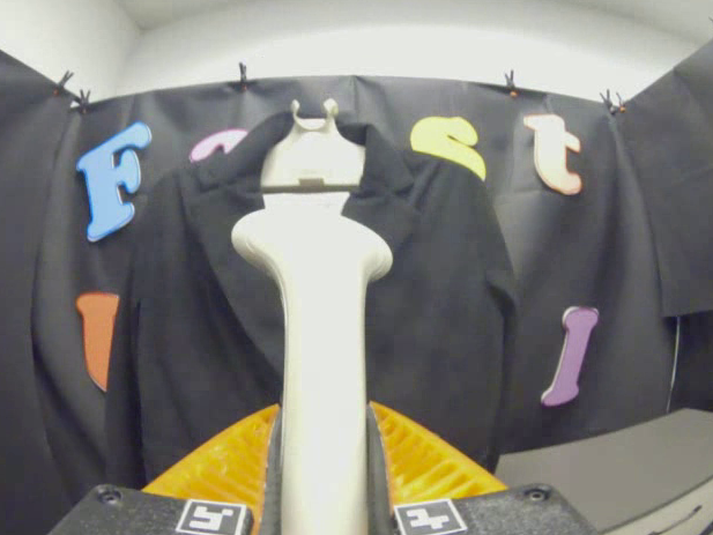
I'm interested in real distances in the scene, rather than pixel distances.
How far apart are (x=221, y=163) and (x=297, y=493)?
15.41 inches

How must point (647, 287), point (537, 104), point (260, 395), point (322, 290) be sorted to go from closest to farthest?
point (322, 290)
point (260, 395)
point (647, 287)
point (537, 104)

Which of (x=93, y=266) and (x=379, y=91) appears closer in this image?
(x=93, y=266)

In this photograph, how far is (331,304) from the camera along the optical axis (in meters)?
0.147

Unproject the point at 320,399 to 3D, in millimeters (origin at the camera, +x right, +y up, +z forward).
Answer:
(-12, -52, 120)

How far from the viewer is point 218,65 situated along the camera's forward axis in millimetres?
1363

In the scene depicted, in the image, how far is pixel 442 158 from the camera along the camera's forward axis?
42.9cm

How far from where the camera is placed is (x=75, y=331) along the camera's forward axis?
0.720 metres

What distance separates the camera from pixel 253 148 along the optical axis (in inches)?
15.73

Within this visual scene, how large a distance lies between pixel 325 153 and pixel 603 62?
64.18 inches

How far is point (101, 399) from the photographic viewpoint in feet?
2.323

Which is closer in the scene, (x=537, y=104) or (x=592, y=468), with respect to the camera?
(x=592, y=468)

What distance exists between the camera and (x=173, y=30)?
1497 mm

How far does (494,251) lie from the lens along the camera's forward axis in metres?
0.380

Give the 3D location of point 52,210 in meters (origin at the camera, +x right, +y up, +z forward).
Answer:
(-0.808, 0.169, 0.735)

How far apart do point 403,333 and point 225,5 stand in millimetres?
2249

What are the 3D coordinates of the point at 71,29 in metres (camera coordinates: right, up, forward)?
(-1.401, 1.371, 1.015)

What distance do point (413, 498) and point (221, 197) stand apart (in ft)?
1.171

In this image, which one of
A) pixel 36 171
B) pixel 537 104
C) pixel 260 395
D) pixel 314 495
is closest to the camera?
pixel 314 495

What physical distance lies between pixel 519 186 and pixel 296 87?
69.1 centimetres

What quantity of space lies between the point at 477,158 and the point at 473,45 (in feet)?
2.590

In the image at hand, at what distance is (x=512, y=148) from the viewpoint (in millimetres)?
916

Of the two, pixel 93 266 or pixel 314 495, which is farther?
pixel 93 266
